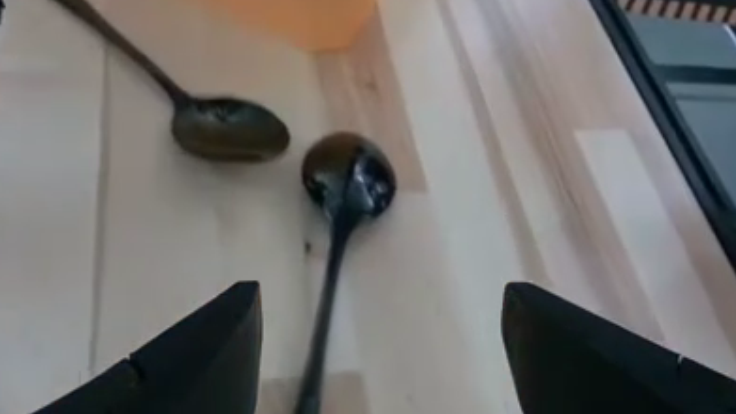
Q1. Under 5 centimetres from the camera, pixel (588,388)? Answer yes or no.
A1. no

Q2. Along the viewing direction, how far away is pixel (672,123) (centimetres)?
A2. 33.8

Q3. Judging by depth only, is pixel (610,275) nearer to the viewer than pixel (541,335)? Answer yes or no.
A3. no

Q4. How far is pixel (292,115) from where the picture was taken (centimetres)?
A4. 26.7

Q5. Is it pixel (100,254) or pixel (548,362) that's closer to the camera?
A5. pixel (548,362)

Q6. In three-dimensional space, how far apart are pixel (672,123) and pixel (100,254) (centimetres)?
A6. 29.5

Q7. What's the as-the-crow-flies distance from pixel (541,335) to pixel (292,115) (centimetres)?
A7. 19.3

